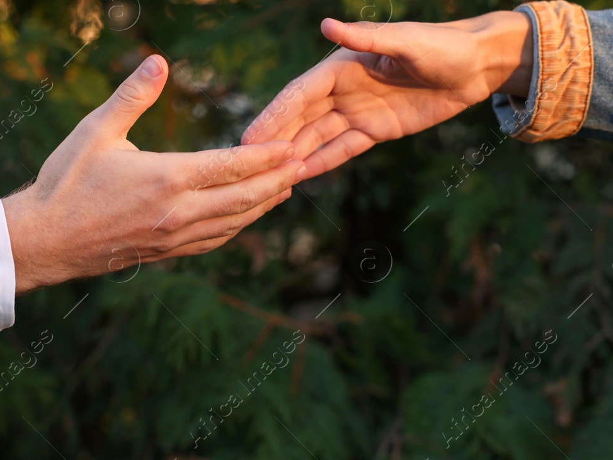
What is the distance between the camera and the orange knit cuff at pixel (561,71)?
650 mm

